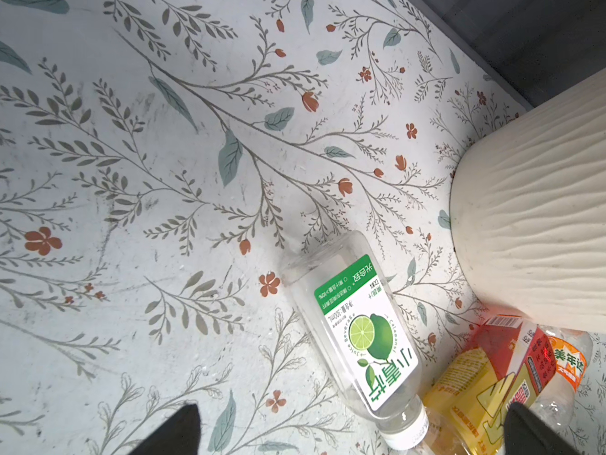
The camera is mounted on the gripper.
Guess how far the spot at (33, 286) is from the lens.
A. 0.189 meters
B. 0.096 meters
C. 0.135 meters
A.
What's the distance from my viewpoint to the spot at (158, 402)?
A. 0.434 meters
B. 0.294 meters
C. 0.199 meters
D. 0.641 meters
C.
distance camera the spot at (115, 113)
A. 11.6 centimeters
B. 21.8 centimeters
B.
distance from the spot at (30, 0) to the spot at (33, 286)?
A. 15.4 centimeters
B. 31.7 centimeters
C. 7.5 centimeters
A.
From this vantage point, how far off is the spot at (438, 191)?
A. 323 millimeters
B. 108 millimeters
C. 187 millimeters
A.
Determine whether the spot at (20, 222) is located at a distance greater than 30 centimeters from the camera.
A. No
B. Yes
A.
